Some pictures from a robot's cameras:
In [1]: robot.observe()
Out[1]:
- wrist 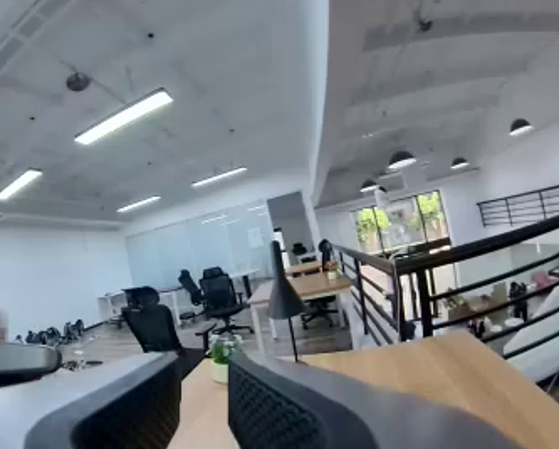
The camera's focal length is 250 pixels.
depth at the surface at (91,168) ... 4.25 m
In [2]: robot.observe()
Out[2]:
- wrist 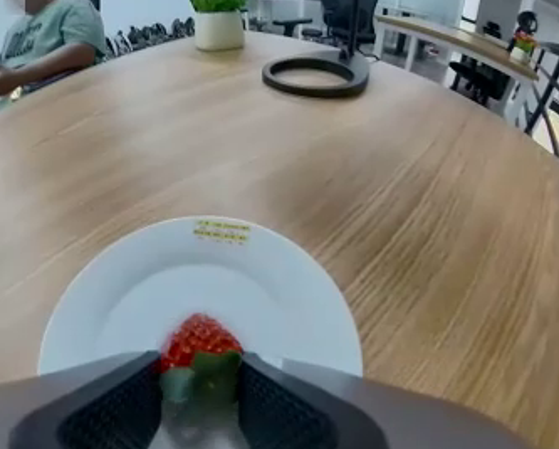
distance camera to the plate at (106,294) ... 0.11 m
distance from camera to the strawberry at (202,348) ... 0.10 m
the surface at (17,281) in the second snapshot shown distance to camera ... 0.10 m
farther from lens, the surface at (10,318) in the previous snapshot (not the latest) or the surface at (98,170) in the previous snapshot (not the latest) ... The surface at (98,170) in the previous snapshot (not the latest)
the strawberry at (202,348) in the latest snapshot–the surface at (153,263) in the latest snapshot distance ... 0.06 m
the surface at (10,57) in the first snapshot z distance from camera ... 1.24 m
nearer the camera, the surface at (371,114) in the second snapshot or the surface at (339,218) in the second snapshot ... The surface at (339,218) in the second snapshot
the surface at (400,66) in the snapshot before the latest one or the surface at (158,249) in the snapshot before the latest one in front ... The surface at (400,66) in the snapshot before the latest one
